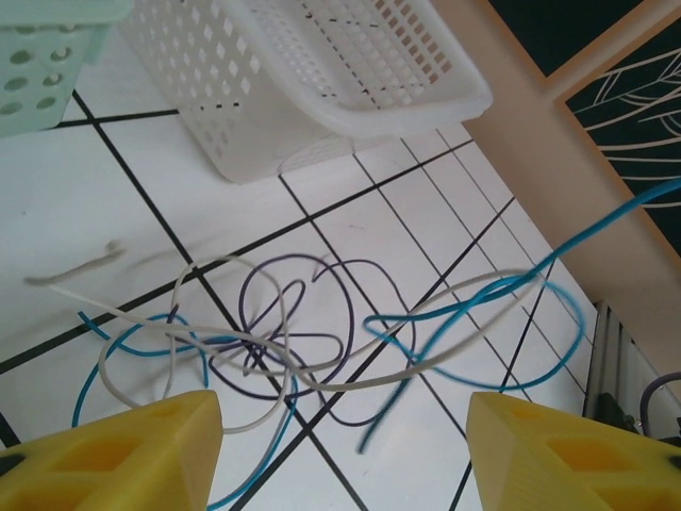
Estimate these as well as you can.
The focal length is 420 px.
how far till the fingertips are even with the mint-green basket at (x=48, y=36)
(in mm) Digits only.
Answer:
104
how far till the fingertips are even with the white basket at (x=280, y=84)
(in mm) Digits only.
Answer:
110
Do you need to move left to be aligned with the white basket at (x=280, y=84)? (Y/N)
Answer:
Y
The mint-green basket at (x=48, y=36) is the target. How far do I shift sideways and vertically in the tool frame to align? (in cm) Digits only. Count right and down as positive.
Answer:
(-10.9, -7.7)
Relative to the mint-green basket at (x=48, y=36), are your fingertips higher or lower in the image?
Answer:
lower
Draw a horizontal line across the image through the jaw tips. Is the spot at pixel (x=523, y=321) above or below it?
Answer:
above
